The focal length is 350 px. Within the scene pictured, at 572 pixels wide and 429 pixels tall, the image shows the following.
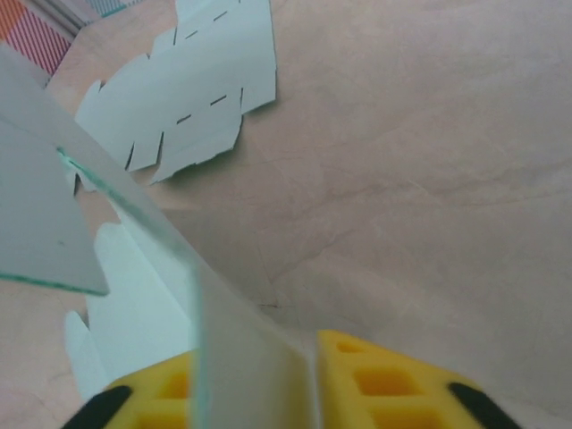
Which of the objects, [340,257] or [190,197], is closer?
[340,257]

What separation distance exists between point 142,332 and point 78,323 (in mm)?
90

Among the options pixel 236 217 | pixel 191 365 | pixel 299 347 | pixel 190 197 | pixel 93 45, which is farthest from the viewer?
pixel 93 45

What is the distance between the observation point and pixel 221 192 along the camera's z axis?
0.292 m

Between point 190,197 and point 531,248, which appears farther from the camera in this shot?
point 190,197

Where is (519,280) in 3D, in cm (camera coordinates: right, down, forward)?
(11.2, 3.0, 16.4)

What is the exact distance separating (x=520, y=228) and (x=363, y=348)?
0.458ft

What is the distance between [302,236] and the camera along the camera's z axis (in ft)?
0.770

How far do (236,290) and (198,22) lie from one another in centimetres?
36.1

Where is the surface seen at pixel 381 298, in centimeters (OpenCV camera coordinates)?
(5.5, 4.6, 19.2)

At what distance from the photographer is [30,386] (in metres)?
0.314

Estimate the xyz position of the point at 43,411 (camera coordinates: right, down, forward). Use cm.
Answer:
(-20.0, 16.4, 29.1)

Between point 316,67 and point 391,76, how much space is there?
71mm

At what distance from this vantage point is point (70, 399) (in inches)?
11.06

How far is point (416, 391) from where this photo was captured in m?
0.062

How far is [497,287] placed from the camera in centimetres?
16.7

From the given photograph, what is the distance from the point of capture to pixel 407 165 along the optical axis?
217 millimetres

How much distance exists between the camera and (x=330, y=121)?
0.864 ft

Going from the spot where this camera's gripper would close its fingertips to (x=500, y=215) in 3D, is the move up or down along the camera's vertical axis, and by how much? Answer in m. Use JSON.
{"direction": "up", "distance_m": 0.035}

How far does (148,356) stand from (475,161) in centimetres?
25.3

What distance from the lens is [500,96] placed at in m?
0.205

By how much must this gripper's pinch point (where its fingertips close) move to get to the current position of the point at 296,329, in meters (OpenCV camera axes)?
(0.007, 0.033, 0.117)

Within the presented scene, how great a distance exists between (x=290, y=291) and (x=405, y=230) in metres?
0.080

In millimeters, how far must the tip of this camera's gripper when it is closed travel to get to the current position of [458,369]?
112

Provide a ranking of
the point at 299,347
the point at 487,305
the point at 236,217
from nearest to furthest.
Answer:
the point at 487,305 → the point at 299,347 → the point at 236,217

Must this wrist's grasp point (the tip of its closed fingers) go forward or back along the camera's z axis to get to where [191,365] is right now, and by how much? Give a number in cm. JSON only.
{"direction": "back", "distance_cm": 2.2}

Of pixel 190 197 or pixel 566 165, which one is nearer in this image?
pixel 566 165
